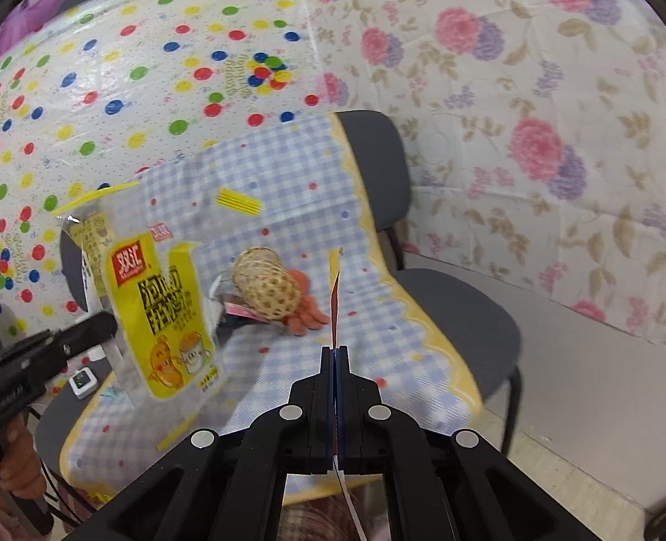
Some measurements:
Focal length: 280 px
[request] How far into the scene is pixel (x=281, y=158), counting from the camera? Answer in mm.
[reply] 537 millimetres.
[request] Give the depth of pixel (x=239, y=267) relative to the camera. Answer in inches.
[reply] 18.2 inches.
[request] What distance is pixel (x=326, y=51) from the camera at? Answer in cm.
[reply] 70.5 centimetres.
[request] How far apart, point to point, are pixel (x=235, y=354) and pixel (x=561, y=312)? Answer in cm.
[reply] 57.8 centimetres.
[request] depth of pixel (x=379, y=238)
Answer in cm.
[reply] 59.7 centimetres.
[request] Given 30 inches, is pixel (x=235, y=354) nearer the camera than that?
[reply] Yes.
